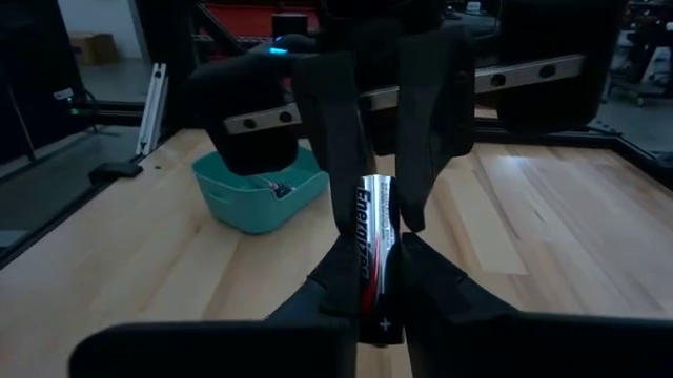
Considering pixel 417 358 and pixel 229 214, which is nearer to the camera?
pixel 417 358

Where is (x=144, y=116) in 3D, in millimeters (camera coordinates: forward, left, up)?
(512, 295, 113)

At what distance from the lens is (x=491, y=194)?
1.393ft

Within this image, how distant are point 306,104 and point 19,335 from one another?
27.4 cm

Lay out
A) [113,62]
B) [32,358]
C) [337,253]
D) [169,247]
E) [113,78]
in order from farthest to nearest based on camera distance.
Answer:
[113,62], [113,78], [169,247], [32,358], [337,253]

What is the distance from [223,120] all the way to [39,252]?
27.9cm

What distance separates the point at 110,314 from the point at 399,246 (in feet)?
0.866

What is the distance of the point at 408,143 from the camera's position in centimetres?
11.7

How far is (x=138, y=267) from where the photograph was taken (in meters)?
0.303

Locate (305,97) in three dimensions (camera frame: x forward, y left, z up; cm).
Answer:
(14.6, 1.5, 4.0)

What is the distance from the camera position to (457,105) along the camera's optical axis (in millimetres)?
144

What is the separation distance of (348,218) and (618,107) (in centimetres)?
445.5

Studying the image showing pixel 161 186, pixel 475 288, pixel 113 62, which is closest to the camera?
pixel 475 288

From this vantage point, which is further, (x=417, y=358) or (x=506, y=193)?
(x=506, y=193)

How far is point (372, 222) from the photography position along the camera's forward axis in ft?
0.323

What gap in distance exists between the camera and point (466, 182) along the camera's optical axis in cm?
44.9

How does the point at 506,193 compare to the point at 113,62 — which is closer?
the point at 506,193

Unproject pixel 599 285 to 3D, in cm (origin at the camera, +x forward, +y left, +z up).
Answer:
(29.7, -22.9, -8.3)

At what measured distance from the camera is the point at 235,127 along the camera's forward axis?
17.8cm

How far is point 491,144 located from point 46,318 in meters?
0.589

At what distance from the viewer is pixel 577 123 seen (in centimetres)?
15.9

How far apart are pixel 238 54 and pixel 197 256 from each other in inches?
13.83

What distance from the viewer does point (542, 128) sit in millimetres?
168
